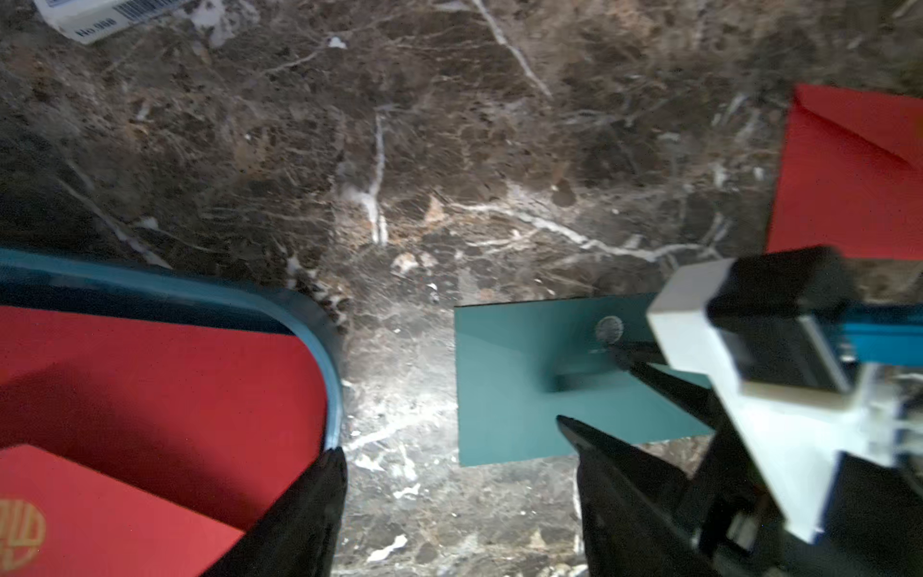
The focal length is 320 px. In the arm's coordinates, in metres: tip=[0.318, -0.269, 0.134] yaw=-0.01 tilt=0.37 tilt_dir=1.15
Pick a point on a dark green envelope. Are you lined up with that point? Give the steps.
Dark green envelope: at (536, 371)
Where the gripper would land: (425, 335)
Error right in the image: about 0.078 m
Error up in the image: about -0.028 m
Image right, in the arm's axes = (cos(yaw), sin(yaw)) = (cos(-0.01), sin(-0.01)) = (1.000, -0.010)
Image up, in the arm's axes = (-sin(yaw), cos(yaw)) = (0.010, 1.000)
Move = error right * image right + error up * image up = 0.078 * (1.000, -0.010) + (-0.028) * (0.010, 1.000) = (0.078, -0.029) m
Target = tip + move = (0.318, -0.269) + (0.078, -0.029) = (0.396, -0.298) m
Length of the move = sqrt(0.078^2 + (-0.029)^2) = 0.083 m
Lined up (within 0.02 m)? 0.083 >= 0.02, so no
